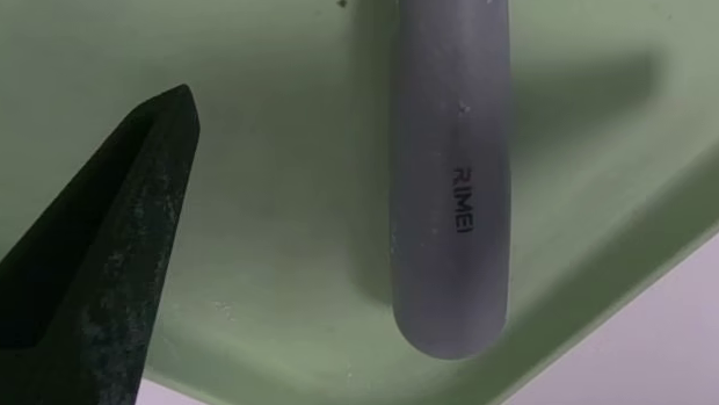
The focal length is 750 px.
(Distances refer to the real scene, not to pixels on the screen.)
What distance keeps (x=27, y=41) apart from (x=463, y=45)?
7.3cm

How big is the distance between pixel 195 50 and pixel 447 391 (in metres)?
0.10

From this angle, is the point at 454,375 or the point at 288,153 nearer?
the point at 288,153

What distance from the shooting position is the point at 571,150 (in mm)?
144

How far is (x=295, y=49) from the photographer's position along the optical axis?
0.425ft

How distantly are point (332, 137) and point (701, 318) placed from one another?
102 mm

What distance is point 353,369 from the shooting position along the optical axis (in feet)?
0.59

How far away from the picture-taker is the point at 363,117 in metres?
0.14

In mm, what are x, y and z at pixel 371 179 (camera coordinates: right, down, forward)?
(3, -5, 146)

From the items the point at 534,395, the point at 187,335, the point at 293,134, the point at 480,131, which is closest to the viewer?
the point at 480,131

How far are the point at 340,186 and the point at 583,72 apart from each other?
0.168ft

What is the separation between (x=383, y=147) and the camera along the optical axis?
0.467 feet

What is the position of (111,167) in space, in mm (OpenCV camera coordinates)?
(-32, -5, 101)

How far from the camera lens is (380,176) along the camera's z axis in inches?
5.75

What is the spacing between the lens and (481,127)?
0.386ft

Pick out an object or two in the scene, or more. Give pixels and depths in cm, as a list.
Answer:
- grey handle (450, 166): 12.1 cm

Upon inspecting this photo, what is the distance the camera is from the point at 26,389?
7.3 cm
